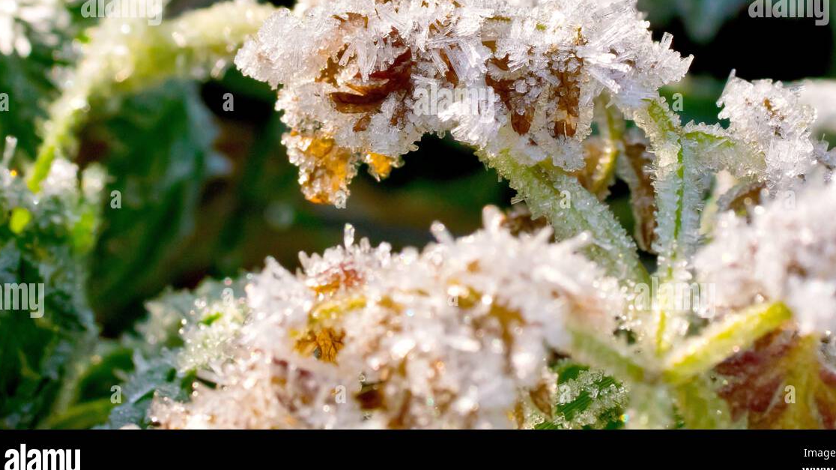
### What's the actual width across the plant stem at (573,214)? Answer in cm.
around 0.3 cm

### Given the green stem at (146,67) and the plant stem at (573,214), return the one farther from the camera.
the green stem

